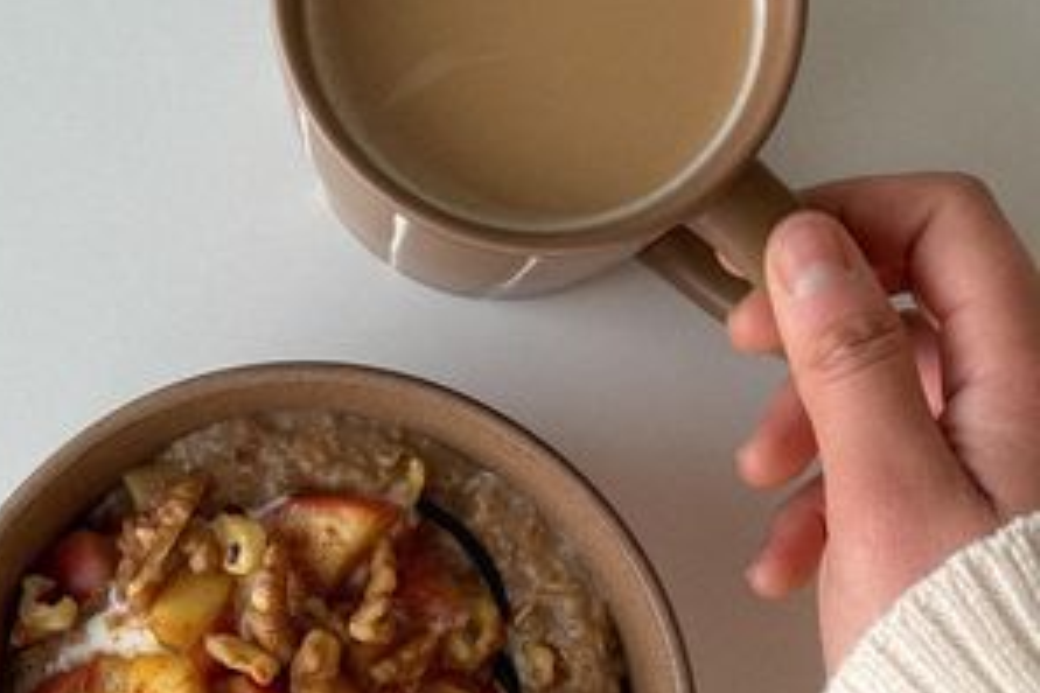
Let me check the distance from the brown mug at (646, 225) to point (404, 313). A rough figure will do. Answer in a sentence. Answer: Measured in 3D, the distance from the brown mug at (646, 225) to point (404, 313) is 0.09m.
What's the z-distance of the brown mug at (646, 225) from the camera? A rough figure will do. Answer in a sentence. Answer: Along the camera's viewing axis, the brown mug at (646, 225) is 0.52m out.
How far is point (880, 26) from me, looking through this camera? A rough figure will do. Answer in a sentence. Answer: Seen from the camera, point (880, 26) lies at a depth of 0.60m.
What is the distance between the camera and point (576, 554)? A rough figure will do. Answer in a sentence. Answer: The range from the camera to point (576, 554) is 0.57m.
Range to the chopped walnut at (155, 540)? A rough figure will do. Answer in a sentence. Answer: The camera is separated from the chopped walnut at (155, 540) by 0.56m.
